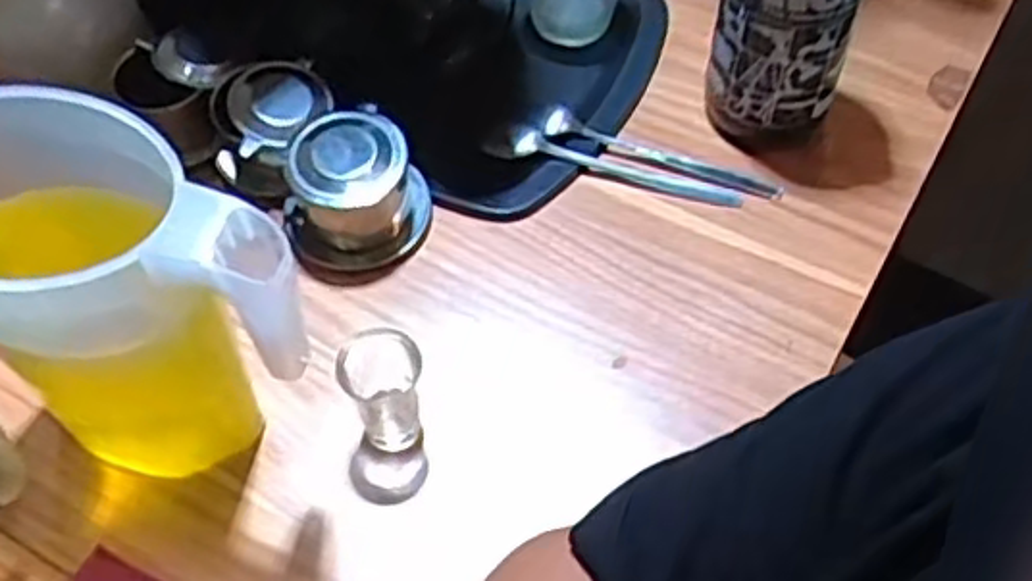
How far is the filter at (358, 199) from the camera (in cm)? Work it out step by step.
Edges: (363, 105), (362, 273)
Real size parallel to the image plane ≈ 10.5 cm
Size in pixels = √((363 − 362)² + (273 − 105)²) = 168 px
Focal length ≈ 1080 px
Depth = focal length × real size ÷ size in pixels = 1080 × 10.5 ÷ 168 = 67.5 cm
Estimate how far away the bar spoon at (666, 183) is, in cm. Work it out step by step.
Edges: (485, 142), (743, 199)
Real size parallel to the image plane ≈ 17.1 cm
Size in pixels = √((743 − 485)² + (199 − 142)²) = 264 px
Depth = focal length × real size ÷ size in pixels = 1080 × 17.1 ÷ 264 = 70.0 cm
